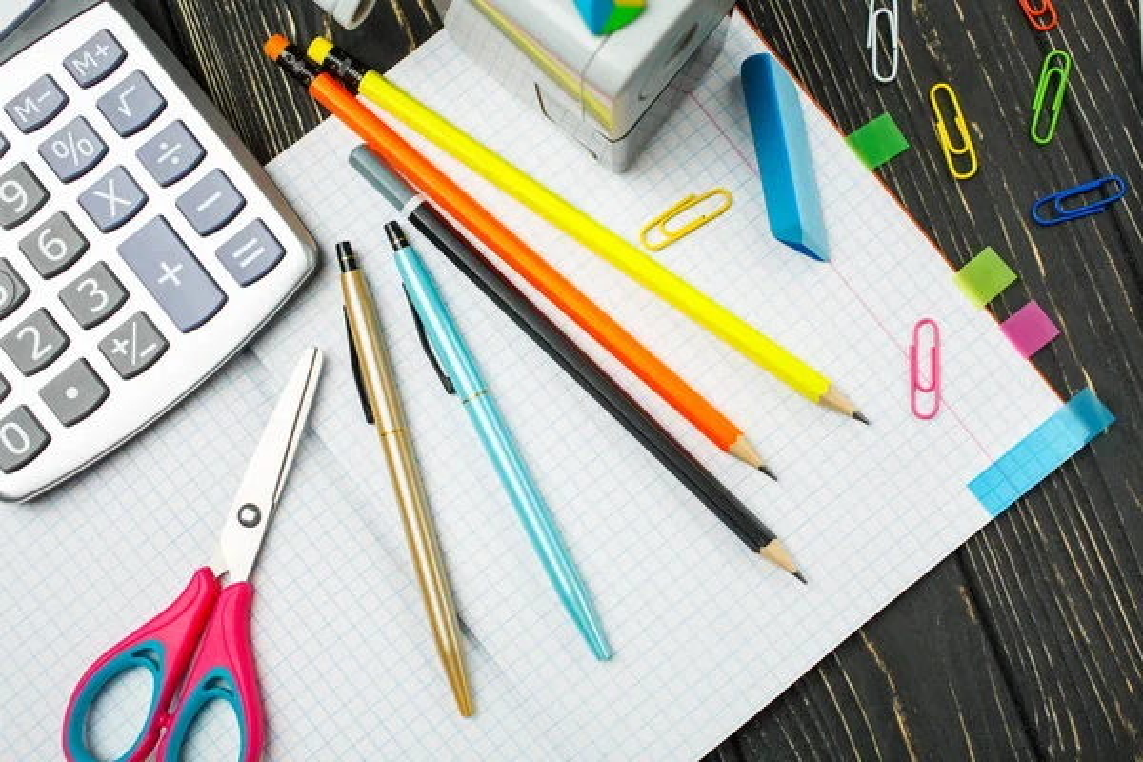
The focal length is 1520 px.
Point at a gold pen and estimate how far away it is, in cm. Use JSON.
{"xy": [402, 471], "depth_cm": 42.6}
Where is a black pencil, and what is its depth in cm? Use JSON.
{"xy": [574, 362], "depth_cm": 42.4}
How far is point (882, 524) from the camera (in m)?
0.429
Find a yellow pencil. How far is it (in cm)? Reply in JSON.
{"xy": [585, 229], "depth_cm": 42.9}
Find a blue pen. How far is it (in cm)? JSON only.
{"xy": [496, 437], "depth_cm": 42.6}
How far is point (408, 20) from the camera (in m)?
0.443
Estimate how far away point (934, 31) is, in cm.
44.5
